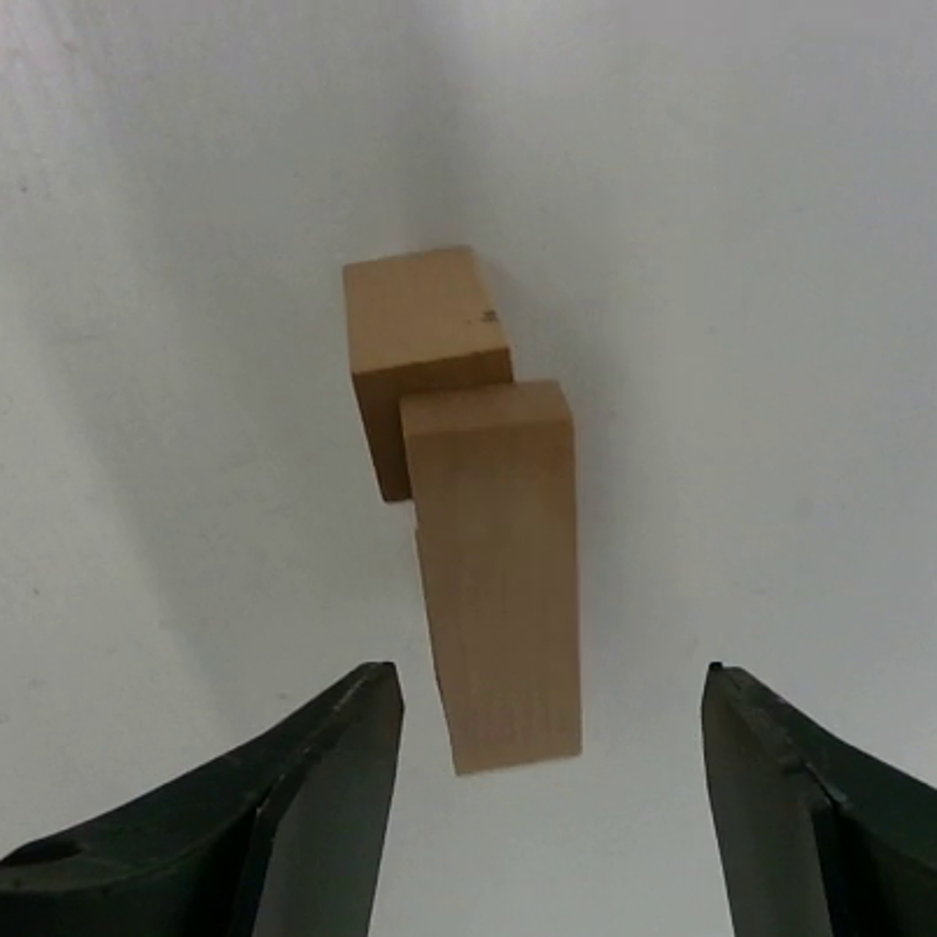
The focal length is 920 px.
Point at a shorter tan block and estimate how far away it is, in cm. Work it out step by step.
Location: (427, 350)
Opposite edges: (354, 387), (508, 350)
Apparent size = √((508 - 354)² + (387 - 350)²) = 158 px
True size ≈ 2.4 cm
Depth = focal length × true size / apparent size = 920 × 2.4 / 158 = 14.0 cm
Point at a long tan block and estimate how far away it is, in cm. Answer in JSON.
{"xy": [497, 572], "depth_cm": 14.5}
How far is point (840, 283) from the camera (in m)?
0.198
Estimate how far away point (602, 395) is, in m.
0.203
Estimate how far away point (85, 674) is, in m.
0.219
